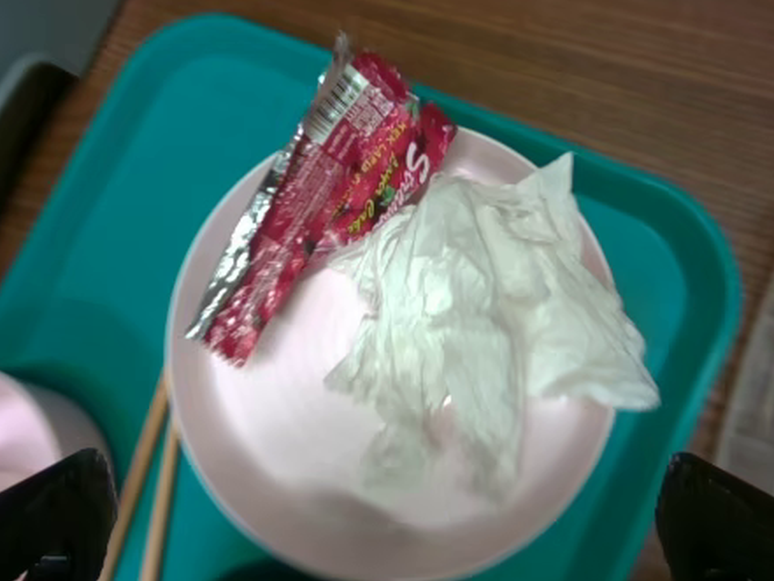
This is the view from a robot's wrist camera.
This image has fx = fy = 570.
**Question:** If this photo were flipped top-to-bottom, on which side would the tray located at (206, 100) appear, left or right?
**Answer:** left

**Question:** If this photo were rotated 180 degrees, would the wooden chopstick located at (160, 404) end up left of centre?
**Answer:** no

